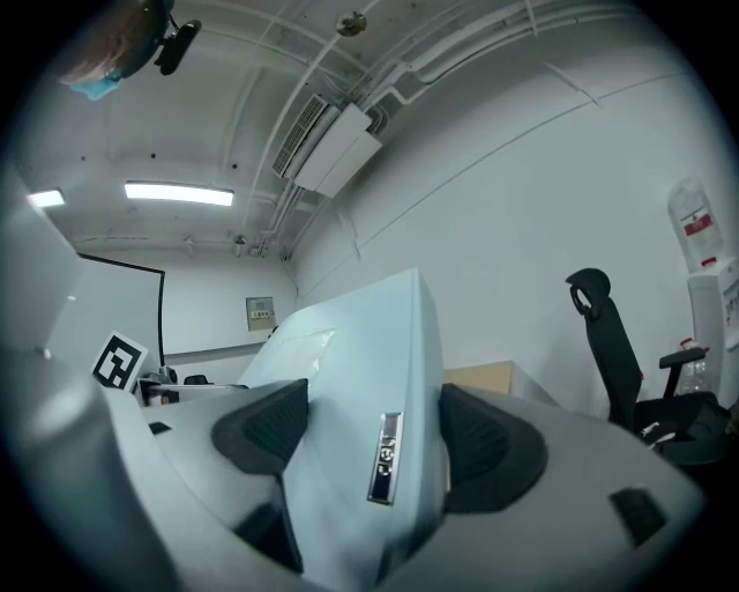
Prompt: Point x=356, y=222 — depth? No need to be exact.
Response: 2.0 m

Prompt: Range to point x=308, y=269? No need to be exact.
Response: 2.8 m

Prompt: Give the depth of point x=342, y=222 relative to the camera. No need to be exact.
Response: 2.1 m

